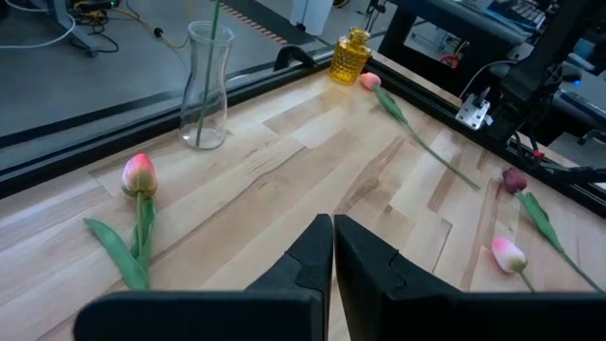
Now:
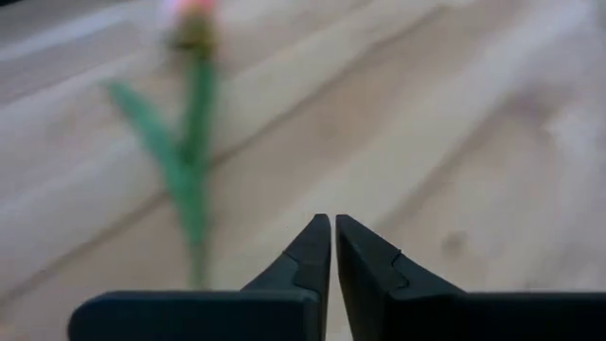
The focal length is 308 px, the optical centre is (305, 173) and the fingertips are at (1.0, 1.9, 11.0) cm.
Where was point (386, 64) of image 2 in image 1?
[268, 185]
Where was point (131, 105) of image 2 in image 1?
[101, 230]
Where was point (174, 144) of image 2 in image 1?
[129, 248]
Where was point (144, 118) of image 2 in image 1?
[109, 236]
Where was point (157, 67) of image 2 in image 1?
[118, 208]
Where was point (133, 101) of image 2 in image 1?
[102, 228]
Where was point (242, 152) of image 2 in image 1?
[174, 249]
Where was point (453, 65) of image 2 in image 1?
[315, 178]
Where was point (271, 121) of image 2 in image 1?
[193, 229]
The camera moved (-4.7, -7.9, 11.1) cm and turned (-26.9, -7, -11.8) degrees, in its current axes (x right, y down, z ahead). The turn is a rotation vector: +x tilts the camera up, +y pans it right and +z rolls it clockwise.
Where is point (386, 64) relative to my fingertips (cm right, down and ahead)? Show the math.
Match in image 1: (268, 185)
Lens distortion: small
Corrected for the turn = (268, 185) rotated by (26.9, 7, 11.8) degrees = (319, 28)
Parallax in x = 319 - 386 = -67 px
Pixels from centre = 319 - 305 = 14 px
Depth = (focal length · move right - pixels from centre · move ahead) / parallax = (308 · (-4.7) - 14 · 11.1) / (-67) = (-1447.6 - 155.4) / (-67) = -1603 / (-67) = 23.9 cm
Right of the camera = (x - centre x) · depth / focal length = (386 - 305) · 23.9 / 308 = 6.3 cm
Down from the camera = (y - centre y) · depth / focal length = (64 - 173) · 23.9 / 308 = -8.5 cm
Offset = (right, down, depth) - fingertips = (6.3, -8.5, 23.9) - (1.0, 1.9, 11.0) = (5.3, -10.4, 12.9) cm
Would the fingertips close on that exact spot? no
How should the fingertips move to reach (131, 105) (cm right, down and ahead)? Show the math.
Match in image 1: (101, 230)
Lens distortion: small
Corrected for the turn = (101, 230) rotated by (26.9, 7, 11.8) degrees = (150, 45)
Parallax in y = 45 - 105 = -60 px
Pixels from centre = 45 - 173 = -128 px
Depth = (focal length · move down - pixels from centre · move ahead) / parallax = (308 · (-7.9) - (-128) · 11.1) / (-60) = (-2433.2 - (-1420.8)) / (-60) = -1012.4 / (-60) = 16.9 cm
Right of the camera = (x - centre x) · depth / focal length = (131 - 305) · 16.9 / 308 = -9.5 cm
Down from the camera = (y - centre y) · depth / focal length = (105 - 173) · 16.9 / 308 = -3.7 cm
Offset = (right, down, depth) - fingertips = (-9.5, -3.7, 16.9) - (1.0, 1.9, 11.0) = (-10.5, -5.6, 5.9) cm
Would the fingertips close on that exact spot? no
